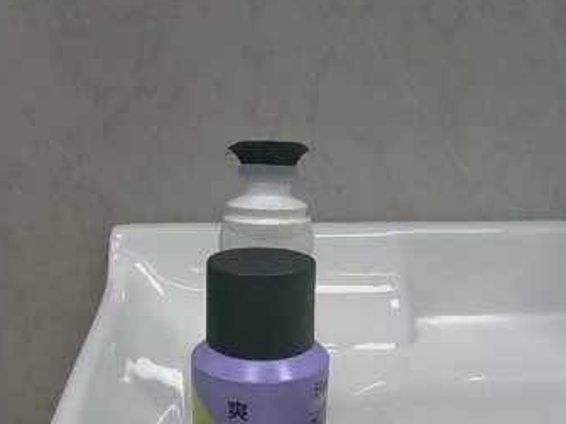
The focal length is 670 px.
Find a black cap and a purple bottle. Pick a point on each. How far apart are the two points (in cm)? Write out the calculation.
Black cap: pixel (261, 289), depth ≈ 19.9 cm
Purple bottle: pixel (261, 369), depth ≈ 20.2 cm
Offset across the image ≈ 2.4 cm
Depth offset = 20.2 - 19.9 = 0.3 cm
Total distance = √(offset across the image² + depth offset²) = √(2.4² + 0.3²) = 2.4 cm
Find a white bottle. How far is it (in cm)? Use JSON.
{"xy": [264, 217], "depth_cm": 29.2}
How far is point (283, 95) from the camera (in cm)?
47.3
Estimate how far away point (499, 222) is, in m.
0.51
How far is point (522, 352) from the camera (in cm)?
45.2
